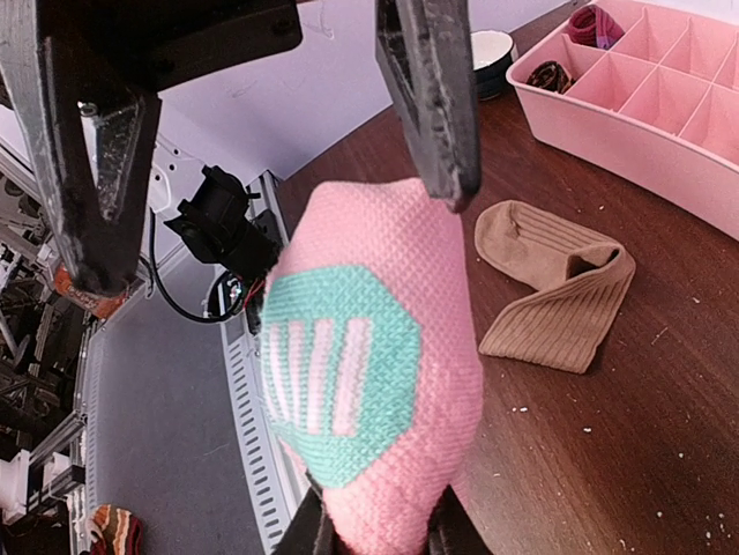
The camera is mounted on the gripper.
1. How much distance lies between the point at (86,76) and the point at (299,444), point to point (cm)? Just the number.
10.4
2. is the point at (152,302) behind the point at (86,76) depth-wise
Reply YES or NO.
YES
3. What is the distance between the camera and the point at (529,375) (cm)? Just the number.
27.3
